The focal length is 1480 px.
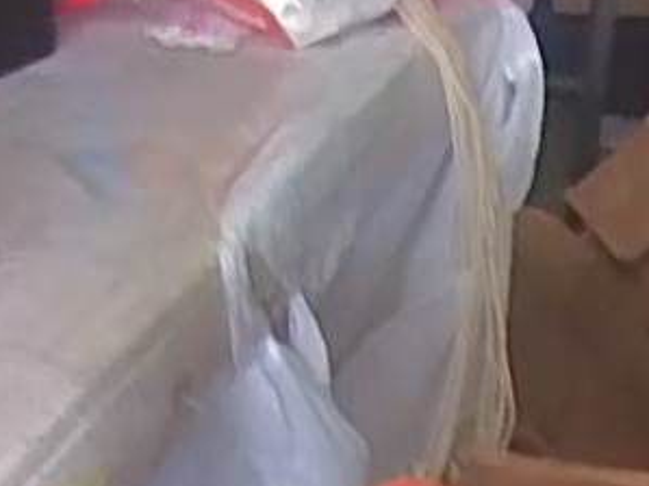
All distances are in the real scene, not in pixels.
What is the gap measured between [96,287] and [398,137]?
0.784 ft

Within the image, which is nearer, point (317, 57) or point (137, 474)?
point (137, 474)

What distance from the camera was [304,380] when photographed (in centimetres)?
47.2

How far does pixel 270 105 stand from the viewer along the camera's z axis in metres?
0.546

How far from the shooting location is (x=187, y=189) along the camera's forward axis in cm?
47.4

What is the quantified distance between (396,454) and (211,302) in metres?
0.244

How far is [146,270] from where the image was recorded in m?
0.416

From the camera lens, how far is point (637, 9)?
241.0 cm

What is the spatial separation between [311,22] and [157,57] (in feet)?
0.210

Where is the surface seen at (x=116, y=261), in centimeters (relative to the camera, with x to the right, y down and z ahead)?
(-5.9, 0.5, 41.8)

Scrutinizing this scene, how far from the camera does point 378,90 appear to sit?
0.608 meters

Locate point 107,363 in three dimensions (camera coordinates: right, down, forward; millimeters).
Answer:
(-55, 30, 370)

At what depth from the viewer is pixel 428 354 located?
0.637m

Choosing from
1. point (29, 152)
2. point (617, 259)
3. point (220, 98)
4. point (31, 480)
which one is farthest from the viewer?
point (617, 259)

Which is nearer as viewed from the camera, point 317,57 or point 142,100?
point 142,100

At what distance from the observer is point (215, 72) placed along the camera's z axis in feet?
1.944

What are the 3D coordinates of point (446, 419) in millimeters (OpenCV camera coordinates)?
(54, 79, 663)

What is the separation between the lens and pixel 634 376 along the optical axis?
1223mm

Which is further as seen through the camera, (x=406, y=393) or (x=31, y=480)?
(x=406, y=393)

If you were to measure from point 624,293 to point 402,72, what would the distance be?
570 millimetres

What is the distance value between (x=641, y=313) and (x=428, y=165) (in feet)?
1.881

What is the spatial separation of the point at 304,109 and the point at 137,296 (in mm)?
163

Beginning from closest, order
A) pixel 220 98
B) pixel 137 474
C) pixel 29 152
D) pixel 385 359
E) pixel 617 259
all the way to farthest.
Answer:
pixel 137 474 < pixel 29 152 < pixel 220 98 < pixel 385 359 < pixel 617 259
